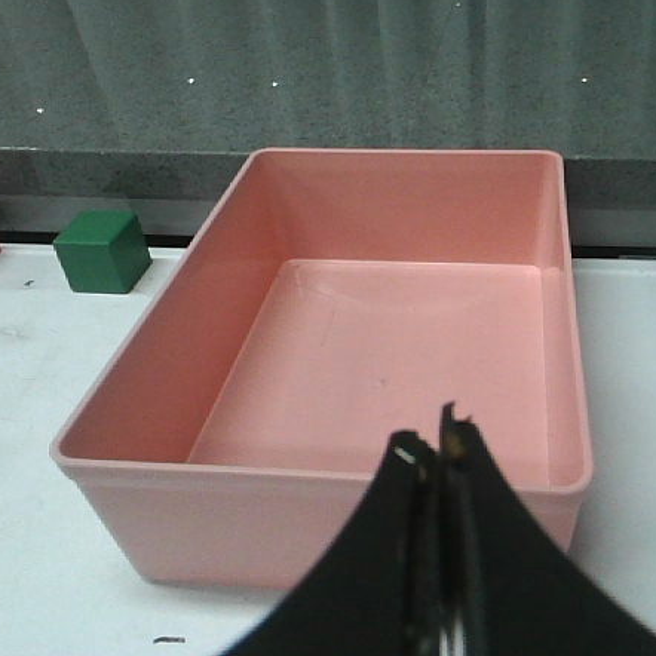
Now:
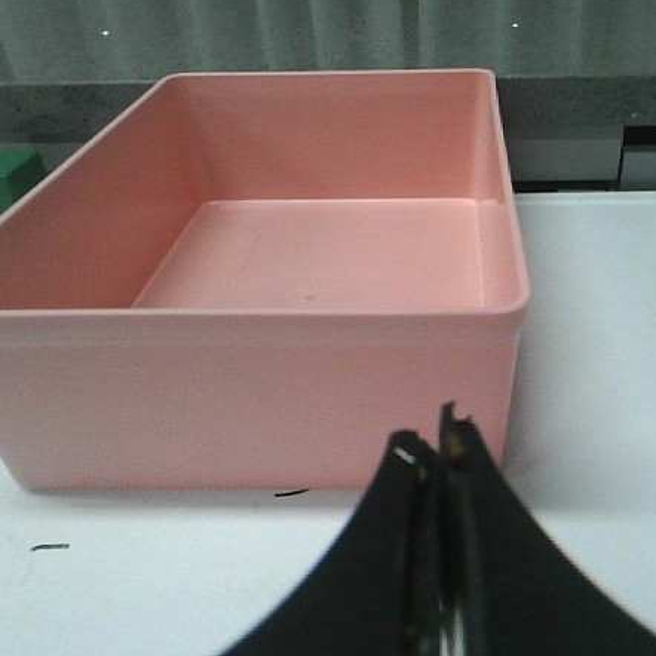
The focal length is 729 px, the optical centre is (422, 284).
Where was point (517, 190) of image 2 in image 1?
[578, 260]
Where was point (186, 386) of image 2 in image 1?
[286, 522]
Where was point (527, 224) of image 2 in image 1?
[589, 295]
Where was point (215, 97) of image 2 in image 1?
[298, 172]
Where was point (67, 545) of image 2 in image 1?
[183, 639]
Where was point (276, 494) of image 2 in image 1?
hidden
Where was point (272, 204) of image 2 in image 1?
[346, 265]
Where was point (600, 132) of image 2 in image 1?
out of view
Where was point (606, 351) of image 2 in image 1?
out of view
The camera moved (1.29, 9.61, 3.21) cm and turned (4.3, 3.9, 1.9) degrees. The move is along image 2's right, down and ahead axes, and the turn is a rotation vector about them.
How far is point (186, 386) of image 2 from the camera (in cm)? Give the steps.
In image 1: (286, 522)
Lens distortion: small
With the camera's turn undone = (286, 522) rotated by (-4.3, -3.9, -1.9) degrees = (239, 594)
Shift in y = 594 - 386 = 208 px
Pixels from centre = 594 - 284 = 310 px
Depth = (focal length × move down - pixels from centre × move ahead) / shift = (729 × 9.61 - 310 × 3.21) / 208 = (7005.69 - 995.1) / 208 = 6010.59 / 208 = 28.9 cm
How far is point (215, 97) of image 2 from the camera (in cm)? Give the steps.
In image 1: (298, 172)
Lens distortion: small
With the camera's turn undone = (298, 172) rotated by (-4.3, -3.9, -1.9) degrees = (245, 231)
Shift in y = 231 - 97 = 134 px
Pixels from centre = 231 - 284 = -53 px
Depth = (focal length × move down - pixels from centre × move ahead) / shift = (729 × 9.61 - (-53) × 3.21) / 134 = (7005.69 - (-170.13)) / 134 = 7175.82 / 134 = 53.6 cm
